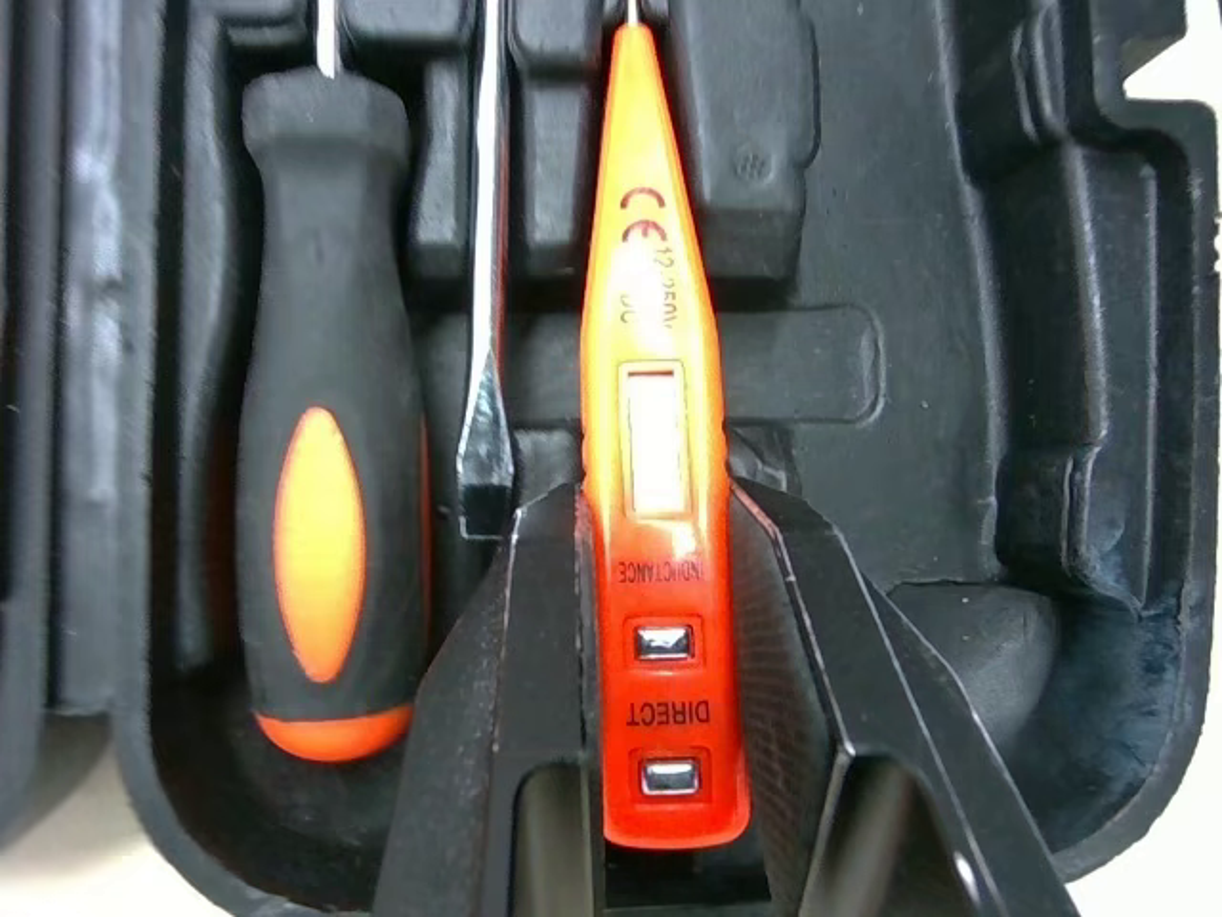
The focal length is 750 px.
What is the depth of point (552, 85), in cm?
10.7
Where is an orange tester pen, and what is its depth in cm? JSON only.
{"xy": [653, 411], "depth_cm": 9.2}
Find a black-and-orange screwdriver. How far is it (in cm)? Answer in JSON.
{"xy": [323, 497], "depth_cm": 9.5}
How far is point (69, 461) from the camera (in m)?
0.095
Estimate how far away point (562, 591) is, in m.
0.070
